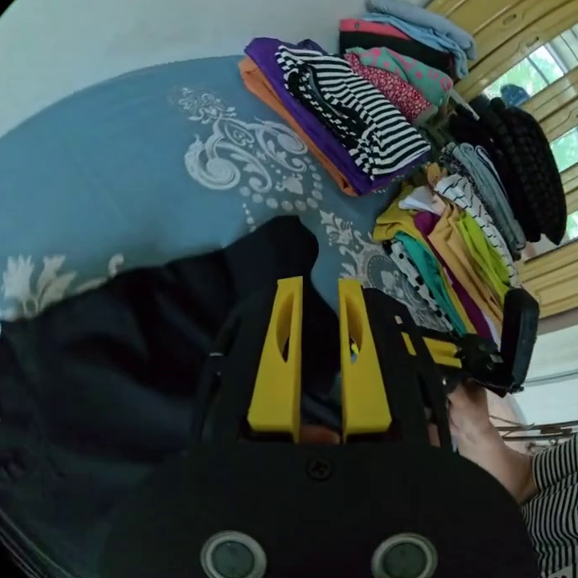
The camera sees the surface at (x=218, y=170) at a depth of 44.3 cm.
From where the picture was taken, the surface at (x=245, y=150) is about 48.7 cm away.
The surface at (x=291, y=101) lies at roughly 48.0 cm from the camera.
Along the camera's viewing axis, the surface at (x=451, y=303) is 53.1 cm out.
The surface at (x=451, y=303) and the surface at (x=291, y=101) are 66.1 cm apart.
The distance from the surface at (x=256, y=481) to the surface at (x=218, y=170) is 50.8 cm.
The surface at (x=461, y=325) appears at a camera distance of 53.9 cm.
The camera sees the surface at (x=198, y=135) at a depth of 44.6 cm.
